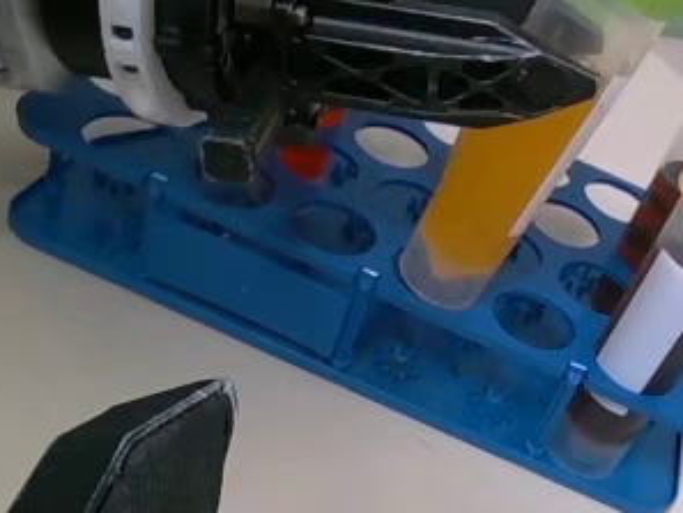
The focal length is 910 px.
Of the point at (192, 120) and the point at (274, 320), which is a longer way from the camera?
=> the point at (274, 320)
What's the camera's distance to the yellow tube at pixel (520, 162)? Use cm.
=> about 25.0 centimeters
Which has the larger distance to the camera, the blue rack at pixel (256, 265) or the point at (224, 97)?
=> the blue rack at pixel (256, 265)
